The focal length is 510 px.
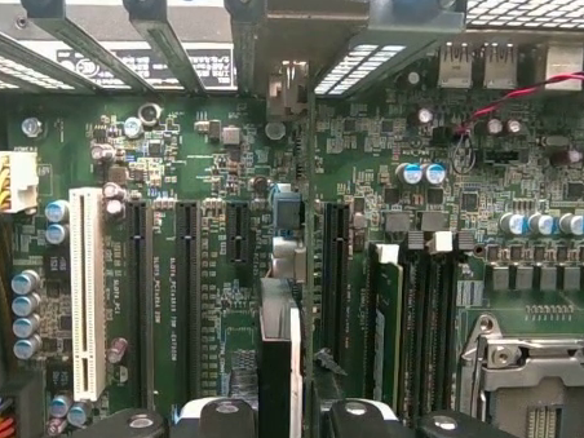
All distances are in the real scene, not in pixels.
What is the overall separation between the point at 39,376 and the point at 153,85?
12.9 centimetres

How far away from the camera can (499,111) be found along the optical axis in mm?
215

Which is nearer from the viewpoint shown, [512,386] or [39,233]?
[39,233]

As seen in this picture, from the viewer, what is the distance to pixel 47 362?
210 millimetres

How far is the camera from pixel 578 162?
0.705 ft

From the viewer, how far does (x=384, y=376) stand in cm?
21.4

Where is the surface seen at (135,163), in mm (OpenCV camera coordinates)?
(-65, -23, 207)

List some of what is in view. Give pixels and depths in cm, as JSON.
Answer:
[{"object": "green motherboard", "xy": [221, 282], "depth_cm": 21.5}, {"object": "gpu", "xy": [279, 385], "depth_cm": 12.8}]

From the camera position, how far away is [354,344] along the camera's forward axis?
0.222 meters

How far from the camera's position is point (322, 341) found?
21.7 centimetres

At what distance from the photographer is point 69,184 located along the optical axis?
0.205 m

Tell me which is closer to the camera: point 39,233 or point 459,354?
point 39,233

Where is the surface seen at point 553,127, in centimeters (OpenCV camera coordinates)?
(11.0, -3.9, 22.0)

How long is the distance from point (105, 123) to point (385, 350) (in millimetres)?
147

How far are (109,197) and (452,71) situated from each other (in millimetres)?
143

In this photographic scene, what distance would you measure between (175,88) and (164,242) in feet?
0.207

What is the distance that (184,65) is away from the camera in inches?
5.93

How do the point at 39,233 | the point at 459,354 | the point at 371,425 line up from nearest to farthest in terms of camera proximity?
the point at 371,425, the point at 39,233, the point at 459,354
